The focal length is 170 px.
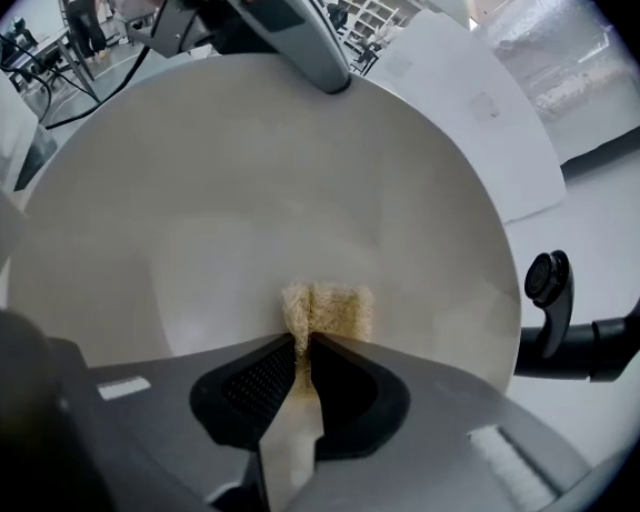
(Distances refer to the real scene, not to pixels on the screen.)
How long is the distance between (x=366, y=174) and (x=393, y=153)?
1.05 inches

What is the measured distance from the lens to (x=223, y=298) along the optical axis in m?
0.105

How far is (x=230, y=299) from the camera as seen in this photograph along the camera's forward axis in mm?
107

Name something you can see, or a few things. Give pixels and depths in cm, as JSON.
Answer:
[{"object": "pan", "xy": [241, 194], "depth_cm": 10.8}, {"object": "sponge", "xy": [327, 308], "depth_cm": 12.1}]

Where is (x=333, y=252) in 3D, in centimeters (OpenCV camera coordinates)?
(1.1, -0.3, 12.9)

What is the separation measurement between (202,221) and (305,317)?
0.099m

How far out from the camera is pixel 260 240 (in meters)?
0.113

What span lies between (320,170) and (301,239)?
0.056m

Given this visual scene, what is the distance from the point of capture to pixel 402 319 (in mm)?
130

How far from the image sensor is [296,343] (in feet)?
0.354

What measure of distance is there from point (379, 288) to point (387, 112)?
13.3 cm

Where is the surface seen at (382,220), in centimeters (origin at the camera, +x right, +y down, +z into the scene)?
(5.1, -2.8, 12.9)

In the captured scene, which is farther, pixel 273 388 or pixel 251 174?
pixel 251 174

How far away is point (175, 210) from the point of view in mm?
91

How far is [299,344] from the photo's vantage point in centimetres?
10.9

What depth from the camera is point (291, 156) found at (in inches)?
4.54
